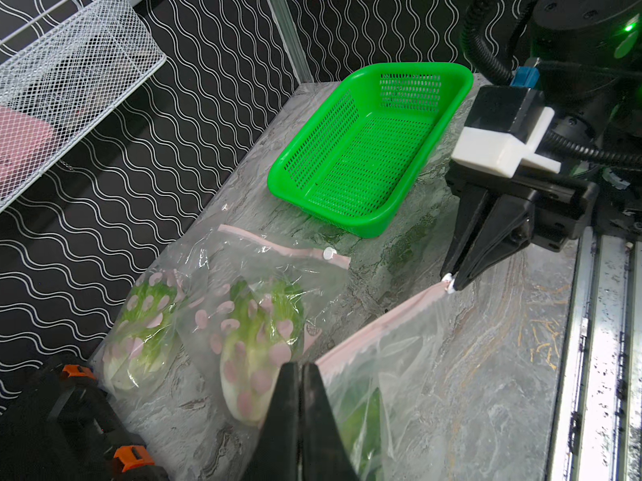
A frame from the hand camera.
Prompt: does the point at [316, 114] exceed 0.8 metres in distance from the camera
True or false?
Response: false

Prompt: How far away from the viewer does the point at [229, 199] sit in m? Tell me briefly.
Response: The camera is 0.673 metres from the point at [229, 199].

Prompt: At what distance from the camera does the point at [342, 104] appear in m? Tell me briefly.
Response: It's 0.599 metres away.

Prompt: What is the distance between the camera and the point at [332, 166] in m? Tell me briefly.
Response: It's about 0.609 metres away.

